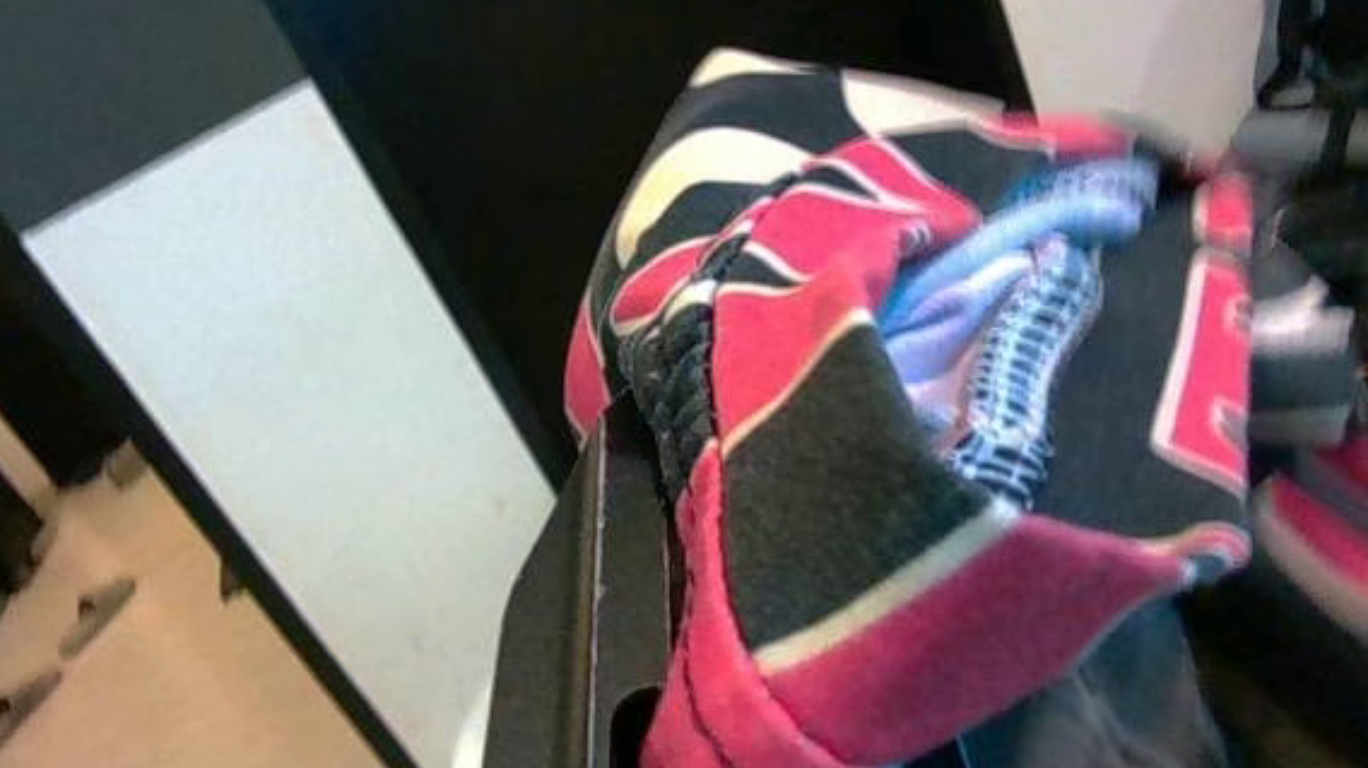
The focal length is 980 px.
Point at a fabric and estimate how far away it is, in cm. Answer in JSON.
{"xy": [877, 600], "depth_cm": 5.9}
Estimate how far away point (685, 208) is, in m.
0.113
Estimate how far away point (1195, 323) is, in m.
0.086
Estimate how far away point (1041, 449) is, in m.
0.071
